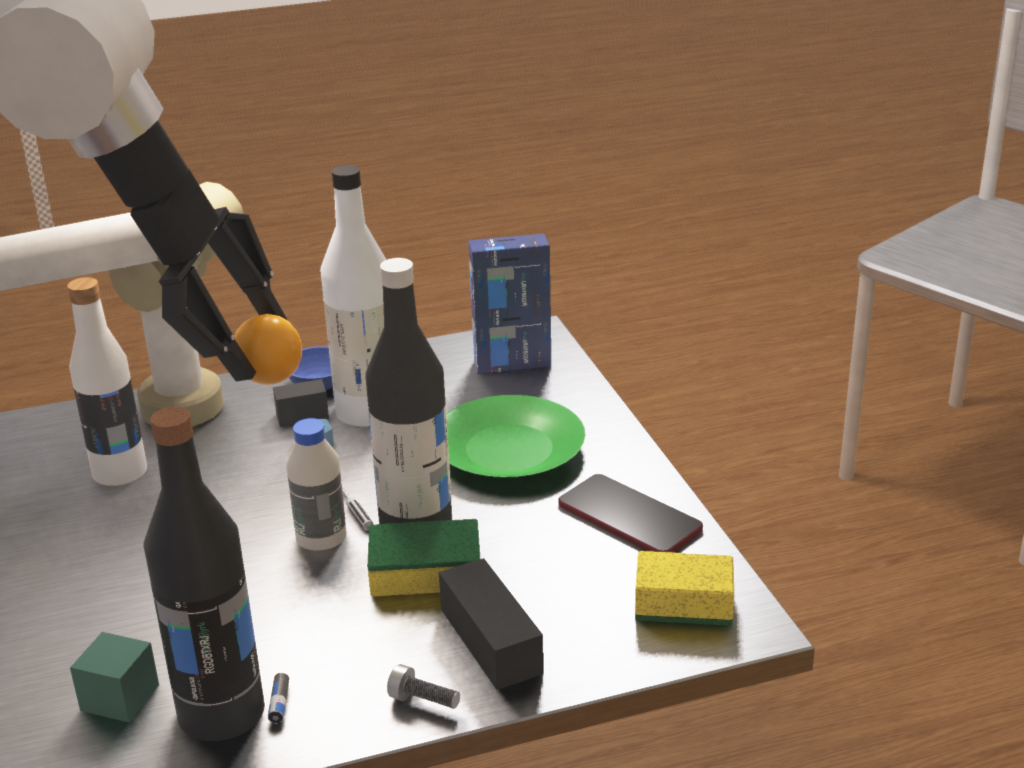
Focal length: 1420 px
The distance from the camera to the plate at pixel x=512, y=435 is 1.61 meters.
Between the bolt at pixel x=419, y=688 and the bottle at pixel x=351, y=298, the more distant from the lens is the bottle.
The spot at pixel x=932, y=19 has a depth from the camera of 5.35 meters.
The z-distance from the camera to the spot at pixel x=84, y=705 is 1.24 meters.
Looking at the spot at pixel x=920, y=322 and the spot at pixel x=243, y=378, what sits nearer the lens is the spot at pixel x=243, y=378.
